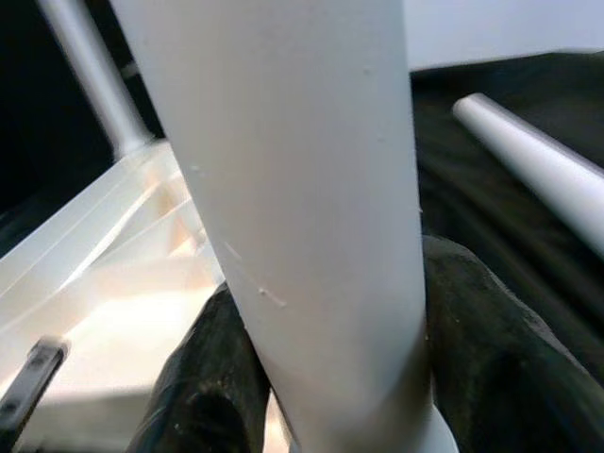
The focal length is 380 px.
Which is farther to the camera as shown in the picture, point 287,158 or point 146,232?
point 146,232

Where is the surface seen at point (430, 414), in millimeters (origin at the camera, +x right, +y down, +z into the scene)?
(24, 36, 72)

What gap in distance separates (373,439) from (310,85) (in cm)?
6.0

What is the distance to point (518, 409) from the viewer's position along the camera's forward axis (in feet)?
0.181

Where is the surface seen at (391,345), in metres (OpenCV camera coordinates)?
(0.014, 0.020, 0.062)

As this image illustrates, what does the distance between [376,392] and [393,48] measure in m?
0.054

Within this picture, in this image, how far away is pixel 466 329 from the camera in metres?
0.060

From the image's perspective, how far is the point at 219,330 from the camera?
0.213 feet

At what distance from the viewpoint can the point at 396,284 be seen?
59 mm

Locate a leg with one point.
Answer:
(302, 217)

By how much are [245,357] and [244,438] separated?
12 mm

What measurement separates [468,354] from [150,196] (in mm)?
414

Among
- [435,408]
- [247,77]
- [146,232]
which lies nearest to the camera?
[247,77]

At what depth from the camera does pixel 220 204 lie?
56 millimetres

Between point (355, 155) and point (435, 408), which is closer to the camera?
point (355, 155)

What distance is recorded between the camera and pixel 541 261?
246 millimetres

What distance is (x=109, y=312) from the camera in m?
0.291

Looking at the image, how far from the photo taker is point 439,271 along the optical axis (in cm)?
6.9
